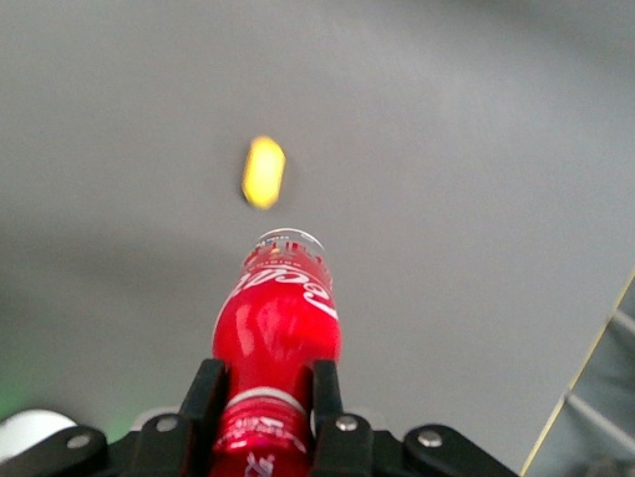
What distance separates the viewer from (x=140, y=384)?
2.221ft

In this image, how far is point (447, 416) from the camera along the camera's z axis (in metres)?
0.728

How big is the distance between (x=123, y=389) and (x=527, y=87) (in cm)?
69.0

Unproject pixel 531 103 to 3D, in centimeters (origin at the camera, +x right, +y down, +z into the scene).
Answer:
(28.0, -17.7, 63.7)

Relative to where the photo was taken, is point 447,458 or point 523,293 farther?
point 523,293

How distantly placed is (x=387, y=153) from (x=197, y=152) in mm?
250

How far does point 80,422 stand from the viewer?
683 millimetres

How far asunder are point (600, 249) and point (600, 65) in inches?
9.84

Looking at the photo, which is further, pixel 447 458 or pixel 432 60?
pixel 432 60

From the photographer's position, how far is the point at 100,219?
622 mm

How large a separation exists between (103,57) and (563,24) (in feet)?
1.924

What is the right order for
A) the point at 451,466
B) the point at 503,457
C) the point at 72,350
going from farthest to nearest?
the point at 503,457
the point at 72,350
the point at 451,466

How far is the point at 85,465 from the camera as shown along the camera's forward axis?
9.8 cm

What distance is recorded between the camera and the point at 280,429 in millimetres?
117

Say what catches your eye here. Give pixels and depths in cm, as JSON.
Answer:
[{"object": "coke bottle", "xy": [277, 334], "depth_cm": 15.0}]

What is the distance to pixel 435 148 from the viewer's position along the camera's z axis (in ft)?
2.098

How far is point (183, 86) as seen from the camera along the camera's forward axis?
59.4 centimetres

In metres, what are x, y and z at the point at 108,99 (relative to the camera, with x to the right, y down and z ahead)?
(-0.265, -0.178, 0.589)
